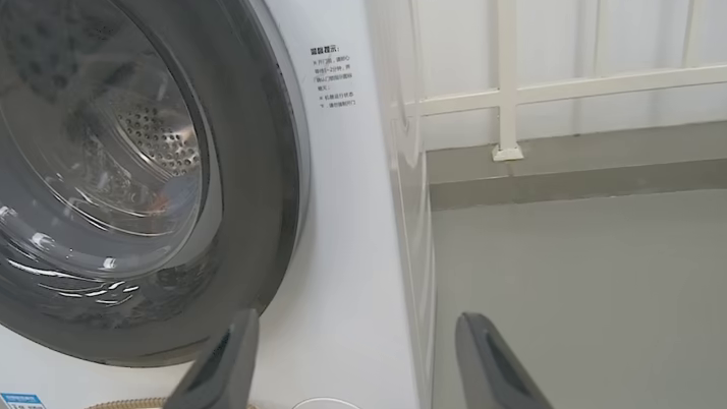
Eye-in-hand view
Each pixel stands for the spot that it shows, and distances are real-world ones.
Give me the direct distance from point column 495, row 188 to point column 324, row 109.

864 millimeters

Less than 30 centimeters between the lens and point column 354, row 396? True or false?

false

